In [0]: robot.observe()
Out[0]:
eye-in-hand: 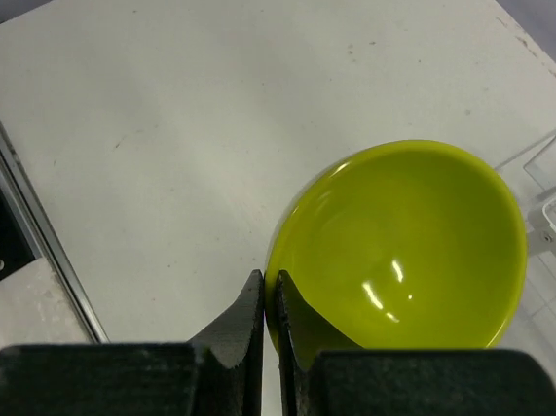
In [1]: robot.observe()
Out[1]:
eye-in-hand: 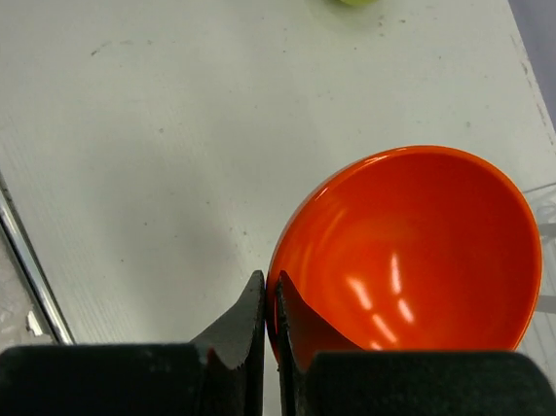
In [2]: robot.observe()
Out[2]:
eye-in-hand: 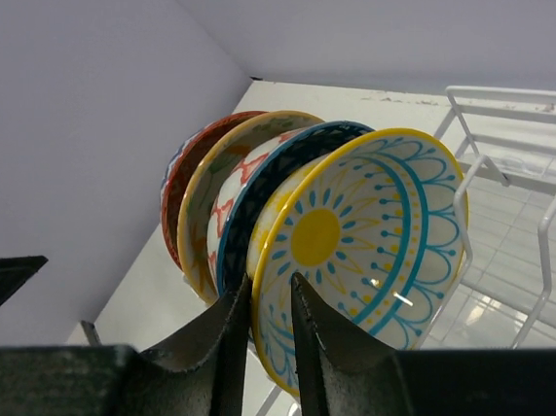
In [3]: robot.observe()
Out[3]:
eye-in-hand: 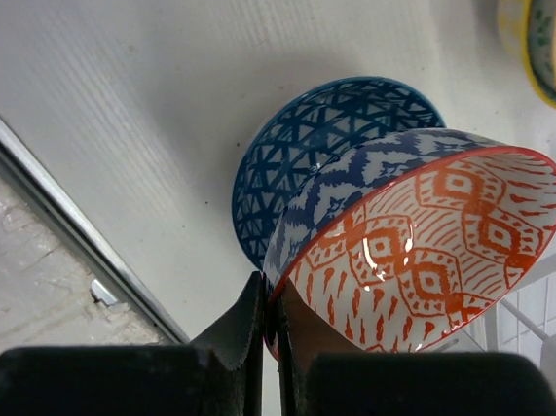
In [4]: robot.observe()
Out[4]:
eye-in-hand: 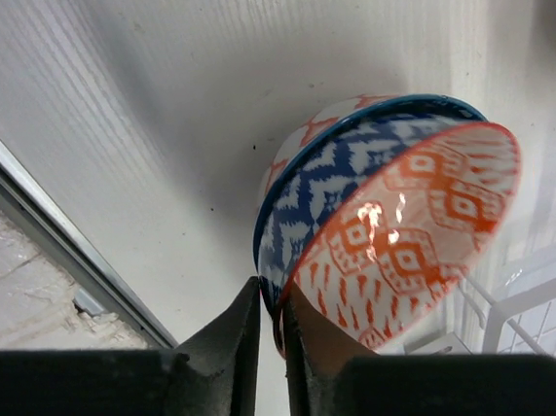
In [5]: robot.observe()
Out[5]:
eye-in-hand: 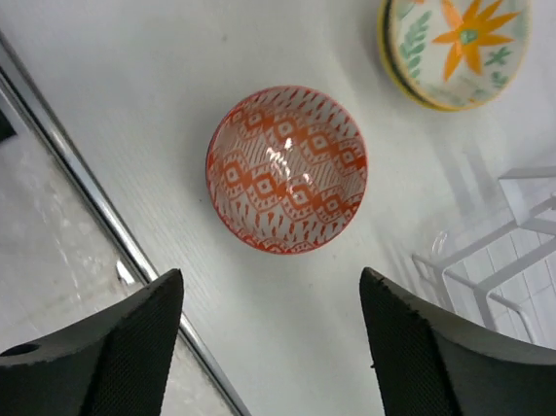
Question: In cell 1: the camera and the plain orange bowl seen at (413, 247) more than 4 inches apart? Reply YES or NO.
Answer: YES

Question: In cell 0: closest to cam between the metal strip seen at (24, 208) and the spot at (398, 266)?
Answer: Pretty sure it's the spot at (398, 266).

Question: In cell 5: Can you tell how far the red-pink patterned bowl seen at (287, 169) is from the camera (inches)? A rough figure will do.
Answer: About 12 inches from the camera.

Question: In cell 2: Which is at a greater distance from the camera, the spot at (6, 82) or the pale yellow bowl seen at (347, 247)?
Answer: Probably the spot at (6, 82).

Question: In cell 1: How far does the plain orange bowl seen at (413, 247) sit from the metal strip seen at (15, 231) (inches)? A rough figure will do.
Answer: About 13 inches apart.

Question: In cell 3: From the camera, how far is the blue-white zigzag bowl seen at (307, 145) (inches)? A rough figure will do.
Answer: Around 7 inches.

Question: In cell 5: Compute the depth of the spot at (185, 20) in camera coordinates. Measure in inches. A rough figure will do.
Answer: Close to 12 inches.

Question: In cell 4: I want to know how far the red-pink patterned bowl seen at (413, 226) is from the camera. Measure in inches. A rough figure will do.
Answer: It's 8 inches away.

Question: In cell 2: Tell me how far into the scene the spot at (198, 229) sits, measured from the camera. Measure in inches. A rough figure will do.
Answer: Around 7 inches.

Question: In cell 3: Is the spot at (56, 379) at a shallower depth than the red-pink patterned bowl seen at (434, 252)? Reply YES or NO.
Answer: YES

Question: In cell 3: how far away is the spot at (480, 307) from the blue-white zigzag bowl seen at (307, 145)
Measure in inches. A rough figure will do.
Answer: It's about 4 inches.

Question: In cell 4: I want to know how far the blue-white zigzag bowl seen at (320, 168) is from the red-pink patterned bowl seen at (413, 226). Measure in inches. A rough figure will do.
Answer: I get 4 inches.

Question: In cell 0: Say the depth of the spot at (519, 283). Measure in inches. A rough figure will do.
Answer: Roughly 6 inches.

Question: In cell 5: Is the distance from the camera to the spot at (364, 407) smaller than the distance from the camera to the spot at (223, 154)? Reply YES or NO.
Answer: NO

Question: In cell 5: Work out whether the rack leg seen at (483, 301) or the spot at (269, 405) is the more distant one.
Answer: I think the spot at (269, 405).

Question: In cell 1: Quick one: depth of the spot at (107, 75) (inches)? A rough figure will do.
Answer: Roughly 15 inches from the viewpoint.

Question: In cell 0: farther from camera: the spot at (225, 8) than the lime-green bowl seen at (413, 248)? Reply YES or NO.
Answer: YES

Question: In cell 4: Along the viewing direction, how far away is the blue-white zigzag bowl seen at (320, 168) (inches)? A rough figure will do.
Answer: 5 inches or so.

